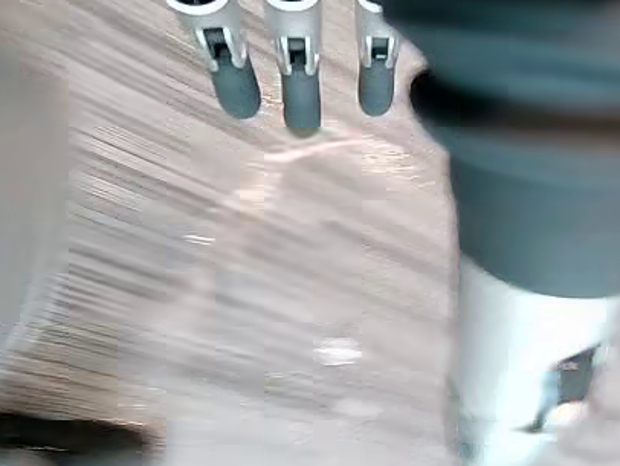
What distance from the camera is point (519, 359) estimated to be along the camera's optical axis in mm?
91

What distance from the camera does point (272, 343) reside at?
613mm

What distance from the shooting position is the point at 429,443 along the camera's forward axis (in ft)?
2.245

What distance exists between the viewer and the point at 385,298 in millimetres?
651

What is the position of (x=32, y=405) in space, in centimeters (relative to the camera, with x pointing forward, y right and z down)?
(55.3, -29.3, 18.4)

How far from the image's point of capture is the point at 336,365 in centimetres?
63.8

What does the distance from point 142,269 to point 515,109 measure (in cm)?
56.0

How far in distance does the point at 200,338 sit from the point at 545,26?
1.916 ft

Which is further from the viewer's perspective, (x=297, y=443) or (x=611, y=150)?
(x=297, y=443)

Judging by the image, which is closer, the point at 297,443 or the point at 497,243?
the point at 497,243

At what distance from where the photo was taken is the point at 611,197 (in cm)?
6.0

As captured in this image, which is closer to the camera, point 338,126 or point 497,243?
point 497,243

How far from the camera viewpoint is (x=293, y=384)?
24.58 inches

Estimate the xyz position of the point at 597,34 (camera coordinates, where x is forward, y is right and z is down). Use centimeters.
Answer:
(4.7, 3.2, -2.2)

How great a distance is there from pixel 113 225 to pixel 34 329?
0.442 feet

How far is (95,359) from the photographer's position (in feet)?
1.856

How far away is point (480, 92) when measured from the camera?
0.059 meters

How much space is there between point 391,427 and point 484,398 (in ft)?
1.894

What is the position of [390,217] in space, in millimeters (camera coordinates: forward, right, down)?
(647, 115, -23)

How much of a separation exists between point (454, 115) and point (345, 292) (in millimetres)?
582
